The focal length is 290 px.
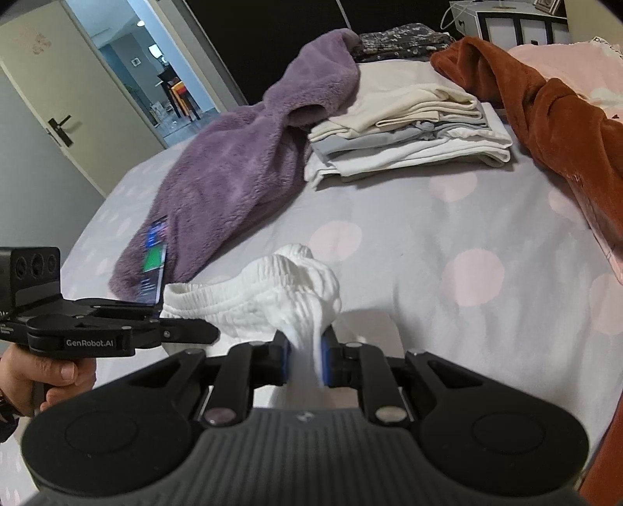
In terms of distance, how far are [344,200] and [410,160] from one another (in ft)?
0.37

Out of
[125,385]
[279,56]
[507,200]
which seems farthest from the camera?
[279,56]

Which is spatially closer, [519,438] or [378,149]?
[519,438]

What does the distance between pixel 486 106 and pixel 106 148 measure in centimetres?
231.7

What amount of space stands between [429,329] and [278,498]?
0.837ft

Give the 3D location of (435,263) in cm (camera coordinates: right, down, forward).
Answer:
(13.9, 0.4, 29.6)

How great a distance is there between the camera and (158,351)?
0.38 metres

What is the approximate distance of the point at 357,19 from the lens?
118.0 centimetres

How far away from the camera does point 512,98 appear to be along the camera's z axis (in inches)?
10.70

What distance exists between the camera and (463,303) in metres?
0.26

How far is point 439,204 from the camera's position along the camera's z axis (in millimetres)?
342

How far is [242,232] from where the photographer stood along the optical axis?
0.45 meters

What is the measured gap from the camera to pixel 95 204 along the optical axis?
1662mm

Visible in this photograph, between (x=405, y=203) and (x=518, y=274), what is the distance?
0.17 meters

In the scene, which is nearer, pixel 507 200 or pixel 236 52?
pixel 507 200

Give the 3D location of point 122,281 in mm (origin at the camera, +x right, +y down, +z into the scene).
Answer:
(-331, 39, 441)

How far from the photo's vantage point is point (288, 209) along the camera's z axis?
0.45m

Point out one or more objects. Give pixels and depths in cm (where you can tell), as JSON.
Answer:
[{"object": "bed", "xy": [428, 241], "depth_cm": 31.6}, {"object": "white shorts", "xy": [272, 295]}]
